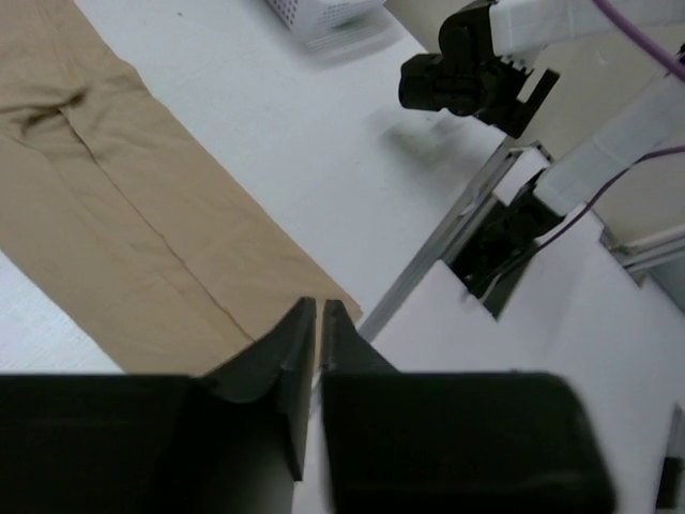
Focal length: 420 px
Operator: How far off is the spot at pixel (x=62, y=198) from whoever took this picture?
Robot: 43 cm.
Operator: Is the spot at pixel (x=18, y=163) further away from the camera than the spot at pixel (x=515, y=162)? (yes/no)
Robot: No.
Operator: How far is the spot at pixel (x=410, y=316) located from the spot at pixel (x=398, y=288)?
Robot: 4 cm.
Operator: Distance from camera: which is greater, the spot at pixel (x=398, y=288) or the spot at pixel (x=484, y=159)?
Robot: The spot at pixel (x=484, y=159).
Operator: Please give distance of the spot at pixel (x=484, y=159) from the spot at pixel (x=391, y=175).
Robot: 23 cm.
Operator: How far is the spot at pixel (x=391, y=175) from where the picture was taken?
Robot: 65 cm.
